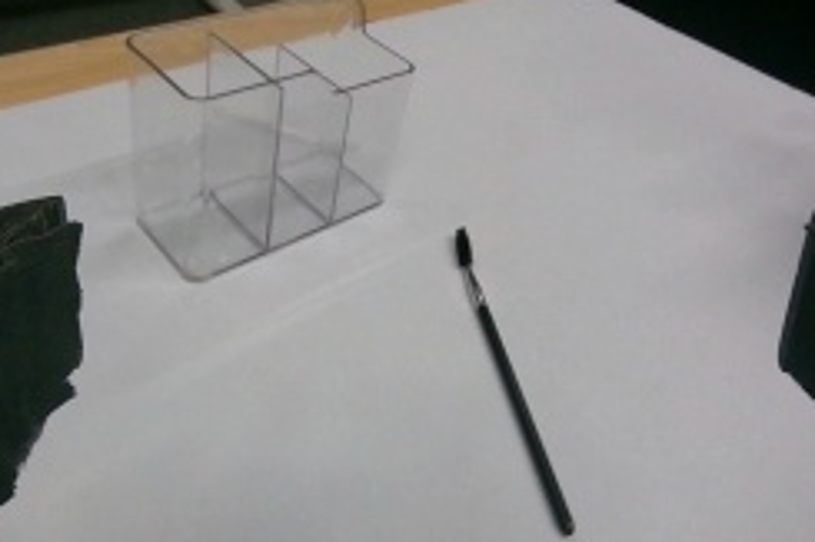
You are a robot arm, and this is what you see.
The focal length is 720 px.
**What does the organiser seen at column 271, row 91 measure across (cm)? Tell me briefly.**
Looks like 13.6 cm.

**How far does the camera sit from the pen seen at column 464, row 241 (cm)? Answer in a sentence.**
It's about 38.7 cm away.

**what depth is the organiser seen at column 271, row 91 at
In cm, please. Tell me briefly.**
About 30.2 cm.

